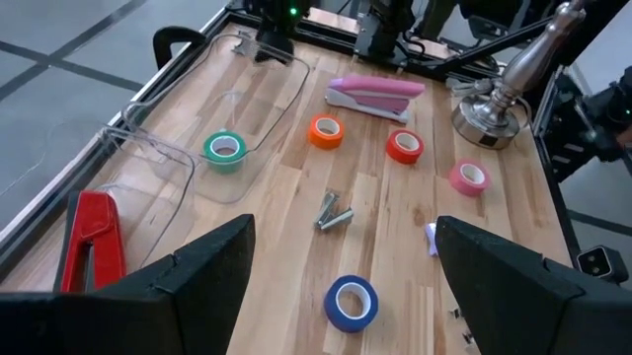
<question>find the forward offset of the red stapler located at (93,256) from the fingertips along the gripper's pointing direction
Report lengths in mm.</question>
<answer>190 mm</answer>
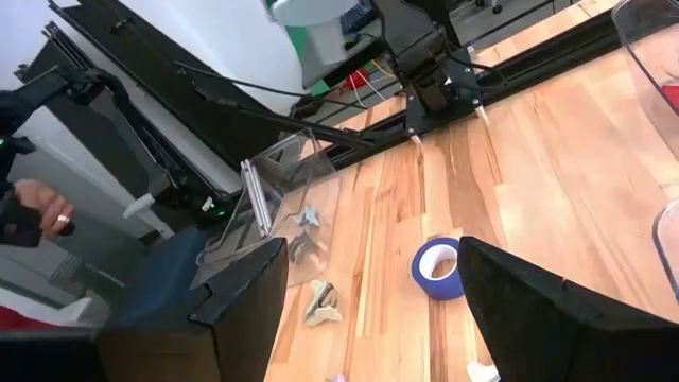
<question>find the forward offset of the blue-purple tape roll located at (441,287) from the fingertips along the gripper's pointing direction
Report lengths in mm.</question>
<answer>186 mm</answer>
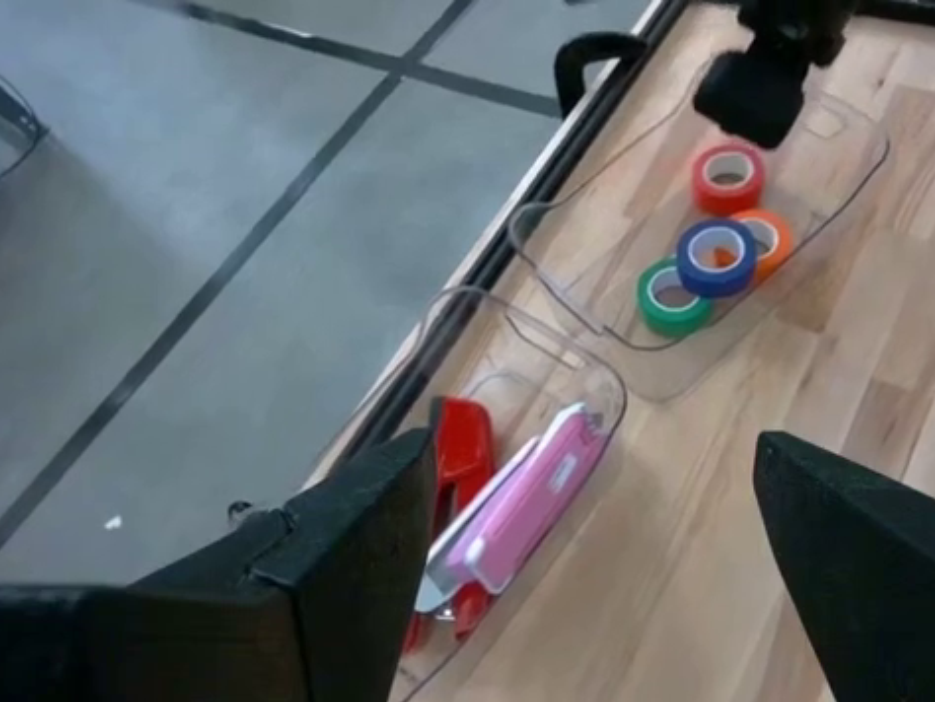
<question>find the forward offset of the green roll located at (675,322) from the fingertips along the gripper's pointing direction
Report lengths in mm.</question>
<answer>393 mm</answer>
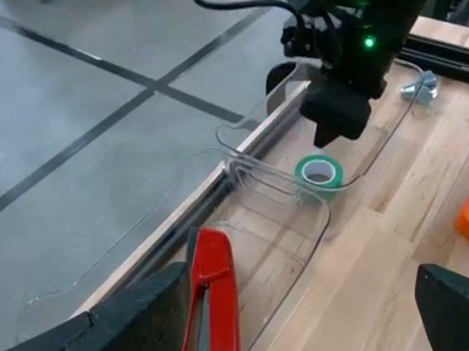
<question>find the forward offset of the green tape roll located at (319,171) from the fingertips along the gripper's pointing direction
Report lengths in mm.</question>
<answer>428 mm</answer>
